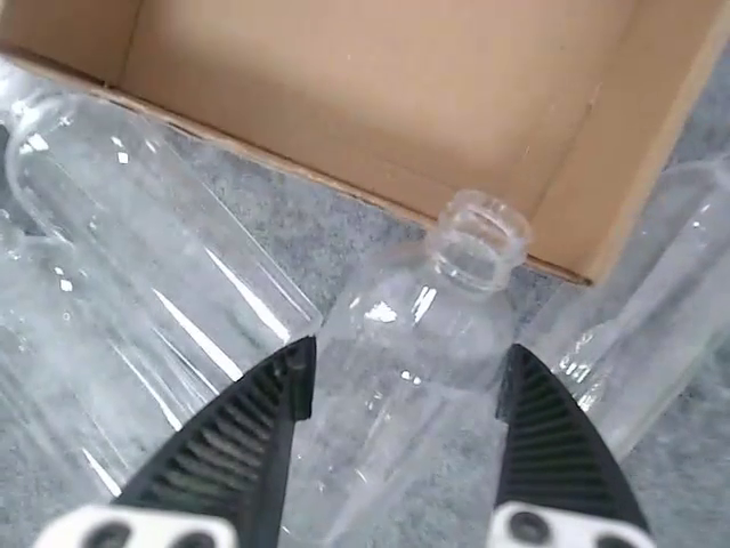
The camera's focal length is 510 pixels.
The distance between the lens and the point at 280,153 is 167 millimeters.
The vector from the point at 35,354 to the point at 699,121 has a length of 231 millimeters.
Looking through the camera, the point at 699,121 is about 157 millimeters away.
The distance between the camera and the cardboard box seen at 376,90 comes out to 164 millimeters.
